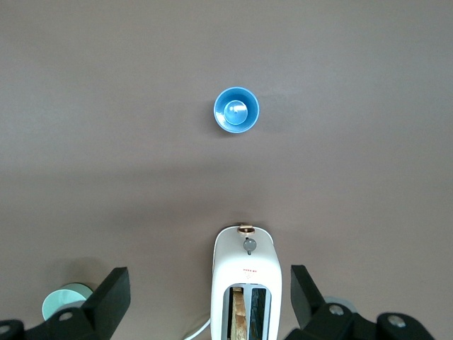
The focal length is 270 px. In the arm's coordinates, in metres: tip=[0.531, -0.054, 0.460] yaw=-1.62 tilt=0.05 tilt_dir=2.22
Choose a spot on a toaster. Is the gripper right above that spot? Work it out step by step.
Toaster: pixel (246, 280)
Going straight down, the gripper lands at: (230, 166)
Error right in the picture ≈ 0.033 m
Error up in the picture ≈ -0.194 m
Picture right, in the arm's axes = (cos(yaw), sin(yaw)) = (cos(-1.62), sin(-1.62)) = (-0.049, -0.999)
Picture up, in the arm's axes = (-sin(yaw), cos(yaw)) = (0.999, -0.049)
Move = error right × picture right + error up × picture up = 0.033 × (-0.049, -0.999) + (-0.194) × (0.999, -0.049) = (-0.195, -0.023) m
Target = tip + move = (0.531, -0.054) + (-0.195, -0.023) = (0.336, -0.077) m
Distance to move = √((-0.195)² + (-0.023)²) = 0.196 m
Lined up (within 0.02 m)? 0.196 ≥ 0.02, so no
